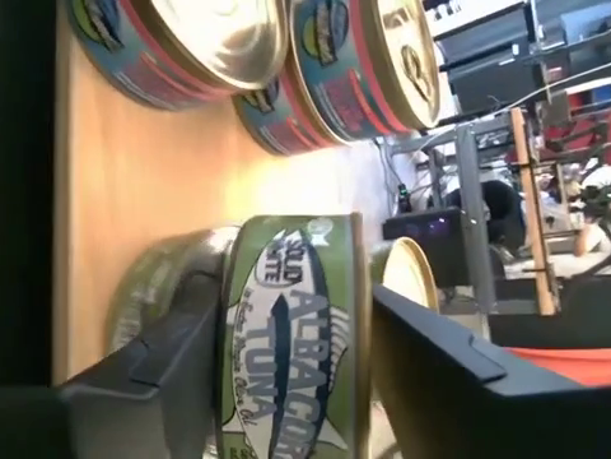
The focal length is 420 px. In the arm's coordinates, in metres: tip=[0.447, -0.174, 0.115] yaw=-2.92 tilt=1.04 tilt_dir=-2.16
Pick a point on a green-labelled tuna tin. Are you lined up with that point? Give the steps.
Green-labelled tuna tin: at (289, 332)
Spot straight below the gripper: (75, 317)
Offset right in the picture ~ -0.019 m (measured in the arm's xy plane; from this camera angle, the point appears right of the landing spot)
Offset up in the picture ~ -0.008 m
Picture right, in the arm's axes = (cos(yaw), sin(yaw)) = (cos(-2.92), sin(-2.92)) = (-0.976, -0.220)
Picture up, in the arm's axes = (-sin(yaw), cos(yaw)) = (0.220, -0.976)
Move = offset right * picture right + offset up * picture up = -0.019 * (-0.976, -0.220) + (-0.008) * (0.220, -0.976) = (0.017, 0.012) m
New position = tip + move = (0.447, -0.174) + (0.017, 0.012) = (0.464, -0.162) m
Distance to move = sqrt(0.017**2 + 0.012**2) = 0.021 m
Lined up (within 0.02 m)? 0.021 >= 0.02, so no
